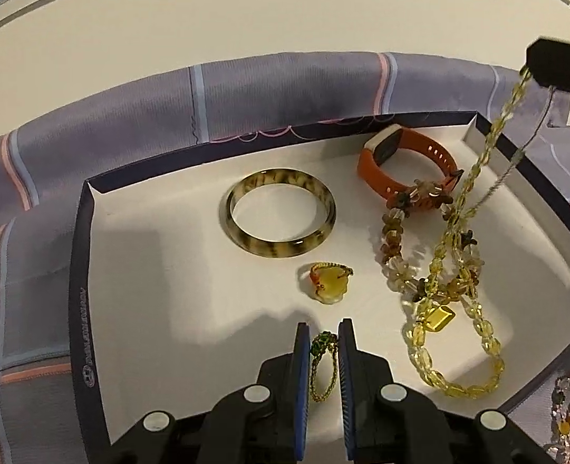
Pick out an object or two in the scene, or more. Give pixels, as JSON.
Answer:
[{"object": "flower bead bracelet", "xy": [404, 252]}, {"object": "tortoiseshell bangle", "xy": [280, 220]}, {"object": "yellow bead necklace", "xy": [446, 352]}, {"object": "orange watch band", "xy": [404, 172]}]

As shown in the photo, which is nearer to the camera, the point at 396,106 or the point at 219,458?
the point at 219,458

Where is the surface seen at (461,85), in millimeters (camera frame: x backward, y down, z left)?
(-295, -168, -191)

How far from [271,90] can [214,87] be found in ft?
0.153

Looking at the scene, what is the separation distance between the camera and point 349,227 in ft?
0.590

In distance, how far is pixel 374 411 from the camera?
70 millimetres

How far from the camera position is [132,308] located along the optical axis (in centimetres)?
14.7

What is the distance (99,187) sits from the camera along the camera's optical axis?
6.73 inches

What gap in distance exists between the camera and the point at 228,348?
136 millimetres

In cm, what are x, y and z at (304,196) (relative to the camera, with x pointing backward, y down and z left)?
(-19.3, -2.1, -1.2)

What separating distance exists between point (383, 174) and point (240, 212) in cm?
8.7

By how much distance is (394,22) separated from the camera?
25.0 cm

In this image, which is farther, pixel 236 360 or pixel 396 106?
pixel 396 106

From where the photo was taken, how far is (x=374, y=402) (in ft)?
0.237

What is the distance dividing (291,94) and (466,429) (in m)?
0.258

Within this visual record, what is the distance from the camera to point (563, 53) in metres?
0.064

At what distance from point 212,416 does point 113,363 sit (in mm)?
85
